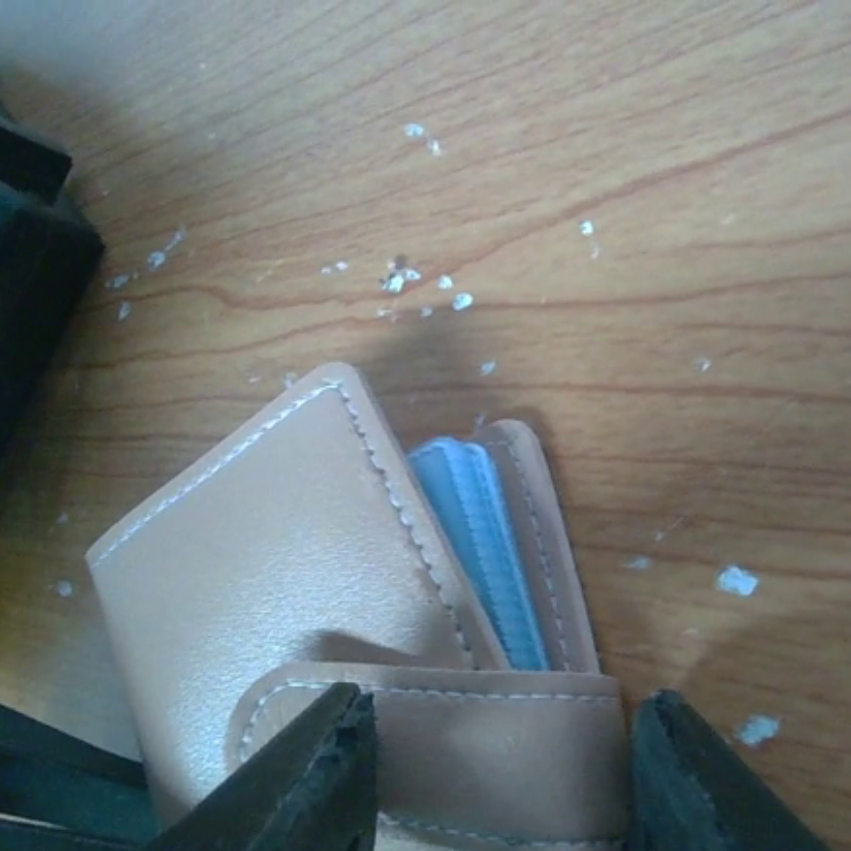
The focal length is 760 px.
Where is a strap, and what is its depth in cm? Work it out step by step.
Location: (503, 764)
Opposite edges: (425, 840), (432, 670)
Size in the image = √((432 - 425)² + (840 - 670)²) = 170 px
Physical size ≈ 2.0 cm
Distance from the camera = focal length × physical size / size in the image = 760 × 2.0 / 170 = 8.9 cm
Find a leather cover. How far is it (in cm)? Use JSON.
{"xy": [295, 547], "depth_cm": 11.0}
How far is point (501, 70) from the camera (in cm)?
12.7
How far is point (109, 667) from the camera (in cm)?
17.4
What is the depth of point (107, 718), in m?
0.172
